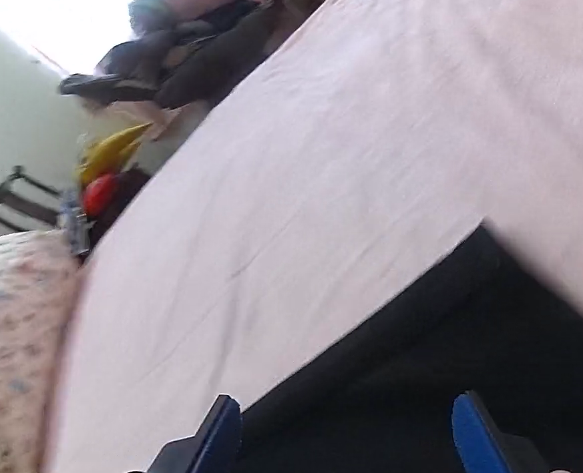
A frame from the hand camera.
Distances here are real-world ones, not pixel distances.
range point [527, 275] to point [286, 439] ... 16.8 cm
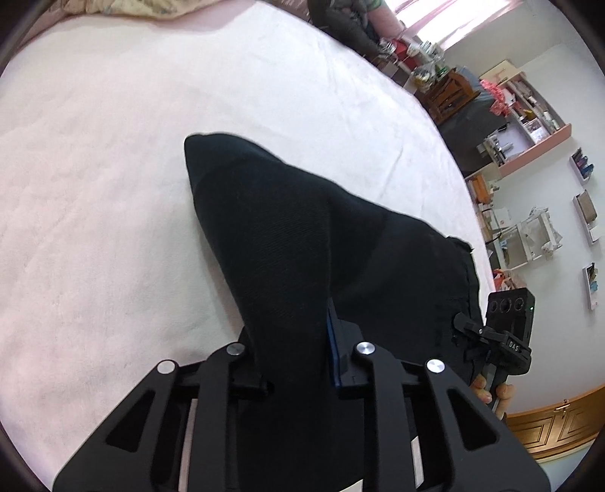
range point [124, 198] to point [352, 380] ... 16.8 cm
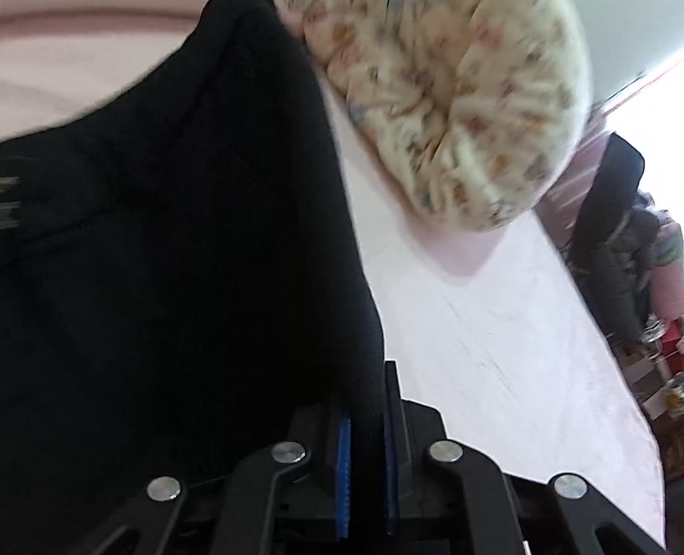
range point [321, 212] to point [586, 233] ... 162.4 cm
